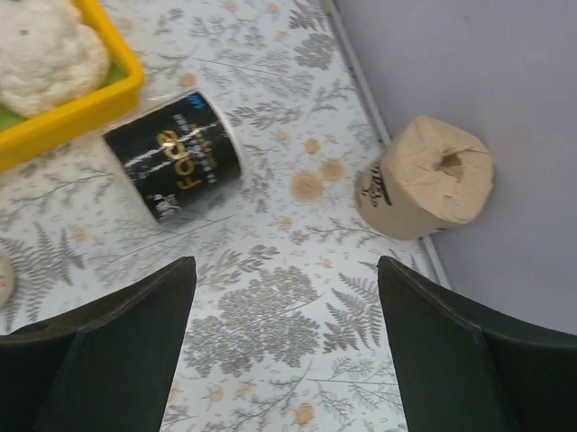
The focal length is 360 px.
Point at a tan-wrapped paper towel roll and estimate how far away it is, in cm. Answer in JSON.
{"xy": [429, 184], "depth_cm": 33.0}
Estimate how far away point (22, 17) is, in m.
0.317
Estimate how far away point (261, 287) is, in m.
0.386
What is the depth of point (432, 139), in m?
0.340
